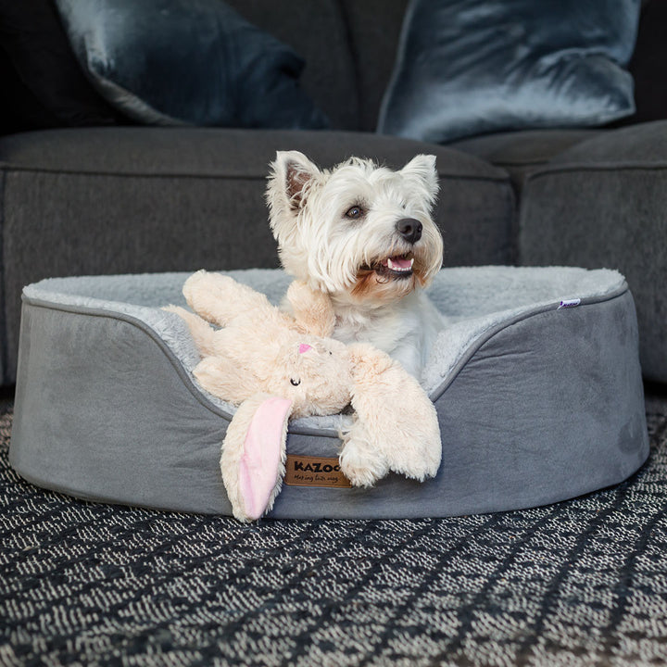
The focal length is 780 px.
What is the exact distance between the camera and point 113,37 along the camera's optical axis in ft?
6.25

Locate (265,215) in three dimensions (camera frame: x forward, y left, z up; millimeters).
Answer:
(1863, 163, 282)

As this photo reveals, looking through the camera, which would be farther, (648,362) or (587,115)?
(587,115)

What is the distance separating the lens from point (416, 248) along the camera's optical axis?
50.1 inches

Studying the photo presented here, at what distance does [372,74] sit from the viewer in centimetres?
279

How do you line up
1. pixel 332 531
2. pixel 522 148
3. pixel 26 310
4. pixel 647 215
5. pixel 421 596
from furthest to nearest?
pixel 522 148 → pixel 647 215 → pixel 26 310 → pixel 332 531 → pixel 421 596

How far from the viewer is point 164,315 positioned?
115 cm

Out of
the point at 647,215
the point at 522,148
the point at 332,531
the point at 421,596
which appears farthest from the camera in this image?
the point at 522,148

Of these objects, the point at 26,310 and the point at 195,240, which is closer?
the point at 26,310

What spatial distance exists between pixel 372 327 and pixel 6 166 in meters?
0.91

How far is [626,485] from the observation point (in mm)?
1275

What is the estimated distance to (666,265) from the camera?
1.69 meters

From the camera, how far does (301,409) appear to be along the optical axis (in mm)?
1121

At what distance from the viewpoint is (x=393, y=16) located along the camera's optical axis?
9.25 feet

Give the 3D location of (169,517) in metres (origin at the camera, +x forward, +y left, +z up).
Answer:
(1.14, 0.24, -0.27)

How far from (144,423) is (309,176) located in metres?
0.51

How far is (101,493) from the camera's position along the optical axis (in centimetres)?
116

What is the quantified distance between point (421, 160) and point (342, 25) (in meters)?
1.52

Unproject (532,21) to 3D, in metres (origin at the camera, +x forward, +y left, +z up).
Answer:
(2.42, -0.62, 0.97)

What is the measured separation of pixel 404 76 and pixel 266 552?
6.23 ft

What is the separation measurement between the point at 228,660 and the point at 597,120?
209cm

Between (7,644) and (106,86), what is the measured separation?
4.94 feet

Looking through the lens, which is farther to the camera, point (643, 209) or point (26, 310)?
point (643, 209)
